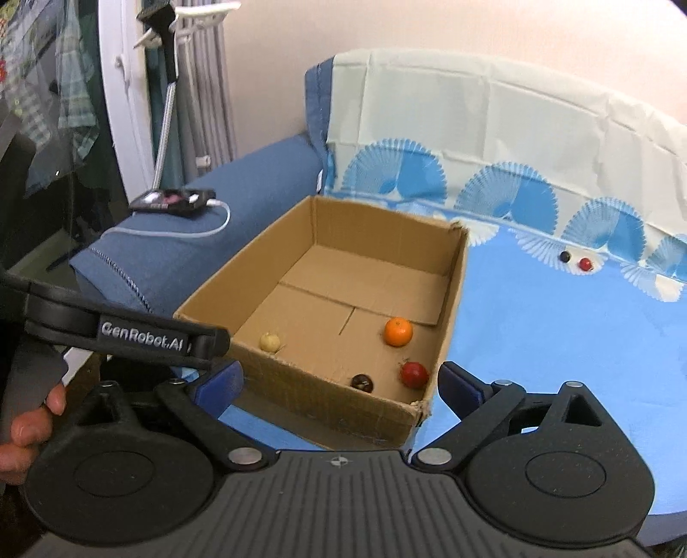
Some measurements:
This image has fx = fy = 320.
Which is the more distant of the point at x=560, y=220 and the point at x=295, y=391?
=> The point at x=560, y=220
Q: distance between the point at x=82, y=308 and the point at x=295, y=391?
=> About 0.228 m
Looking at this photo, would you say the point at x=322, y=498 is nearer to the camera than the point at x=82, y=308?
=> Yes
